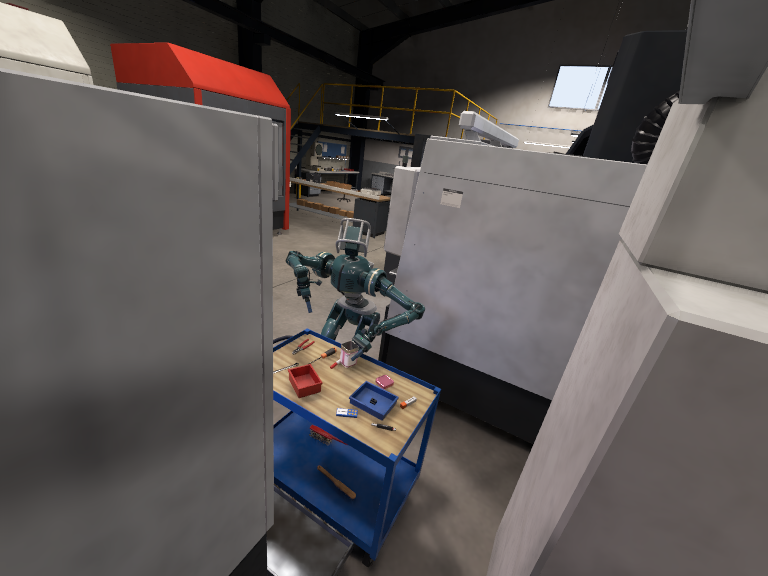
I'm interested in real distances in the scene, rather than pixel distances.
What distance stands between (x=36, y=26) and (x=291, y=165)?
5882 millimetres

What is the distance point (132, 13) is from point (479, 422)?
9524 mm

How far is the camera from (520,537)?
107.3 centimetres

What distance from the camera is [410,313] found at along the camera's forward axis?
193.8cm

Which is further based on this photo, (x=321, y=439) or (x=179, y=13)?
(x=179, y=13)

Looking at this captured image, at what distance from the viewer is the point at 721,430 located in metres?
0.521

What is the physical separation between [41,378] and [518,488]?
1.697 m

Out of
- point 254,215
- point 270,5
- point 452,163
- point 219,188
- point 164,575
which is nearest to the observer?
point 219,188

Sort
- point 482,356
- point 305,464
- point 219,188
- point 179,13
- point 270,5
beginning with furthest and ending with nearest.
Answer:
point 270,5, point 179,13, point 482,356, point 305,464, point 219,188

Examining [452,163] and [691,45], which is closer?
[691,45]

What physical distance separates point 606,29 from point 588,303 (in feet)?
39.942

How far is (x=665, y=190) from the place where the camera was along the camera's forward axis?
73.3cm

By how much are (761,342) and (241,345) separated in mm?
976

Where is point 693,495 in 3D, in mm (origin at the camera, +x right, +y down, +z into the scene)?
(535, 359, 567)

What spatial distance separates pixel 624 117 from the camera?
218.4cm

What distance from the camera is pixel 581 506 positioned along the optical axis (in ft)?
2.213

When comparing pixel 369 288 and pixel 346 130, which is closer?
pixel 369 288

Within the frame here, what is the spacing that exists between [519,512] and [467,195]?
160.6cm

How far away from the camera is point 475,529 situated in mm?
1844

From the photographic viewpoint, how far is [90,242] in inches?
19.66

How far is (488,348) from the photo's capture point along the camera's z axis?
221.6 cm

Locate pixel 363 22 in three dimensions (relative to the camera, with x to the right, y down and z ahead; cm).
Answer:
(-74.2, -961.0, 1186.3)

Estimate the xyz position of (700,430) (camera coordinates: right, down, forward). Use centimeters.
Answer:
(51.6, 23.2, 53.5)
